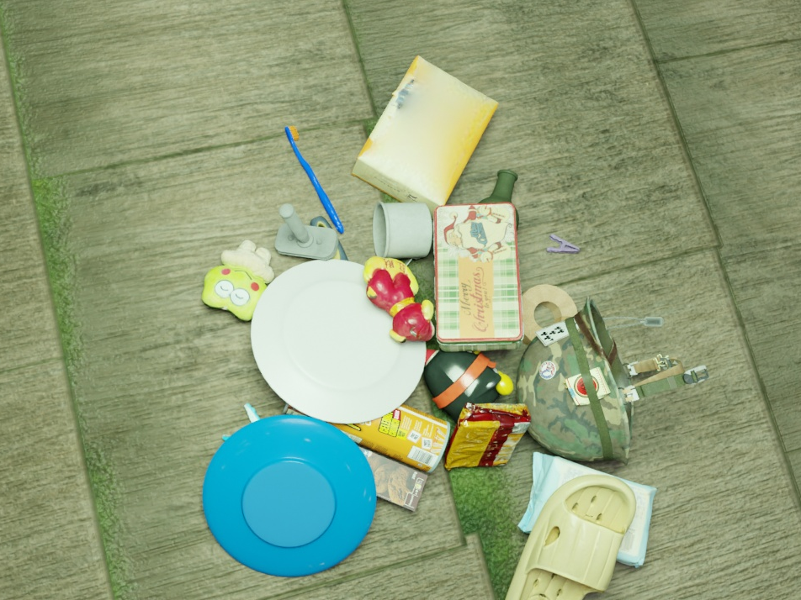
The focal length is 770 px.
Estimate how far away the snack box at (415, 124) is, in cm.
114.3
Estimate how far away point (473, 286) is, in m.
1.02
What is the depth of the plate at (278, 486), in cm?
98.8
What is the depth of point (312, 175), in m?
1.13
